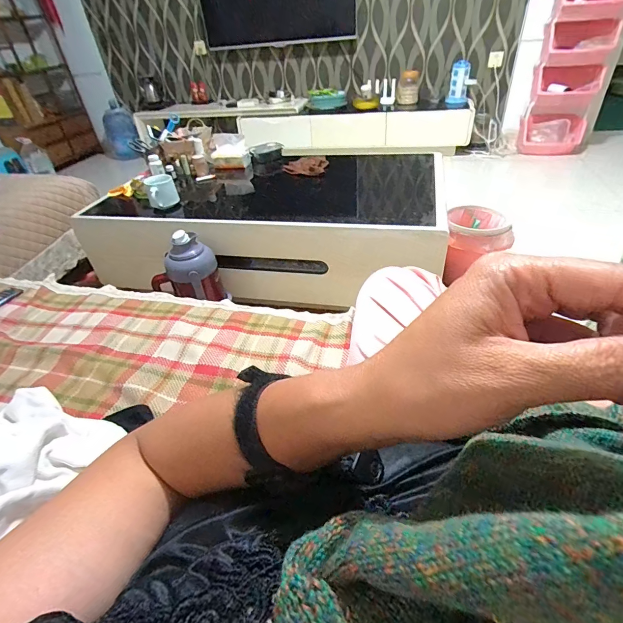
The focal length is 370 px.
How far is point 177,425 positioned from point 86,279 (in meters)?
1.750

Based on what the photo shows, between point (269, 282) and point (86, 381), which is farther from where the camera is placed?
point (269, 282)

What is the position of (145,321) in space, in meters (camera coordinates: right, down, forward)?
(-0.338, 0.020, 0.753)

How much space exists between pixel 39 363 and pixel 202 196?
1261 millimetres

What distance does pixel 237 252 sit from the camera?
1.238 m

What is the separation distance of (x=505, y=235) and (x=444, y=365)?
133.5 centimetres

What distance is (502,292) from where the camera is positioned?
14.1cm

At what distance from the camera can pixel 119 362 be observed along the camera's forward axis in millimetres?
653

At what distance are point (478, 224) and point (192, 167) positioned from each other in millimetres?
1202

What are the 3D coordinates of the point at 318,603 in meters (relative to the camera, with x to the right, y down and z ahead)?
(0.002, 0.110, 0.139)

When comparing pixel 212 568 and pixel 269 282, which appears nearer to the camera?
pixel 212 568

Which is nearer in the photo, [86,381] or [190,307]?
[86,381]

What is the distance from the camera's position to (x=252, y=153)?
5.440ft

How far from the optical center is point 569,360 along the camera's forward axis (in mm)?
123

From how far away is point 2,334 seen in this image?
0.738 m

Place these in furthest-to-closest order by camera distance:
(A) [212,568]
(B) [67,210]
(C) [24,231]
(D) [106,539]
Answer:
(B) [67,210] > (C) [24,231] > (D) [106,539] > (A) [212,568]

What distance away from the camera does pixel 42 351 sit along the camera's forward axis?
675 millimetres

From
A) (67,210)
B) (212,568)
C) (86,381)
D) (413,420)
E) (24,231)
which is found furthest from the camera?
(67,210)

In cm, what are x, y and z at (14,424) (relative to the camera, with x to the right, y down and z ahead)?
(-32.3, 12.3, 40.1)

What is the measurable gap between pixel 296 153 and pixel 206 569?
1660 mm

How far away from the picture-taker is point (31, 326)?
774 mm

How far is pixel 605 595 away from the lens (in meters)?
0.085

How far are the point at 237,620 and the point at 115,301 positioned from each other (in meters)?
0.788
